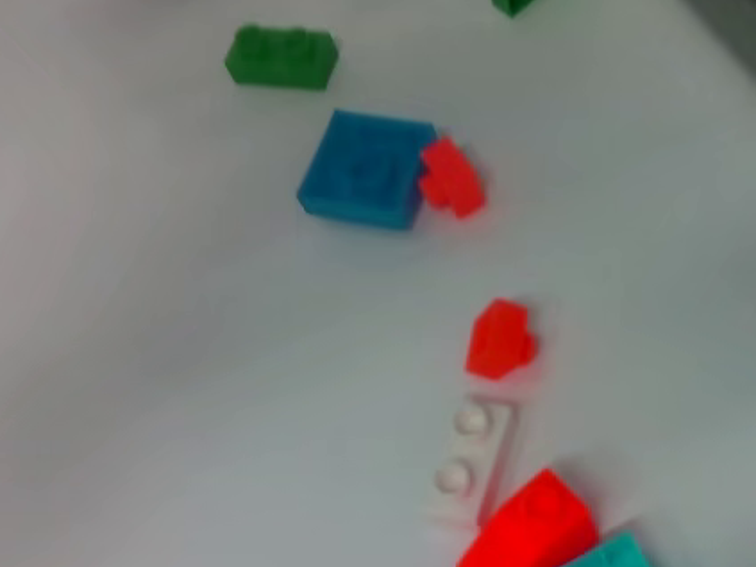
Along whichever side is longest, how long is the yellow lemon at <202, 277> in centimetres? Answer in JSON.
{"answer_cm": null}
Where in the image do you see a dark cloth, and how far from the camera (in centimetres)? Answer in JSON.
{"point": null, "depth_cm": null}
What width must the gripper clear to close on the green block at <279, 56> in centimetres? Answer in JSON.
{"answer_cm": 1.8}
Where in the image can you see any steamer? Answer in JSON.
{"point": null}
